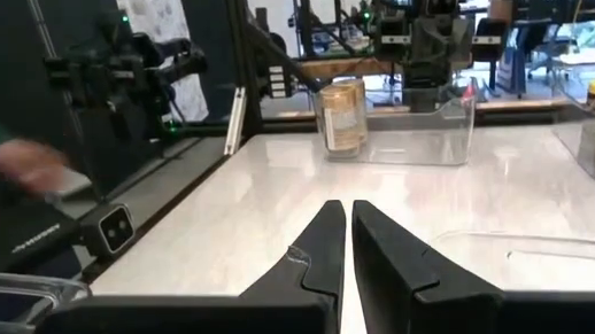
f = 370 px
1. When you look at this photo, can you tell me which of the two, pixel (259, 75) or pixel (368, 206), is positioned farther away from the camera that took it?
Pixel (259, 75)
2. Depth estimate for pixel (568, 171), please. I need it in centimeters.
48.0 centimeters
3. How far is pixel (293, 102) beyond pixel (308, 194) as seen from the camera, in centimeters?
31.3 centimeters
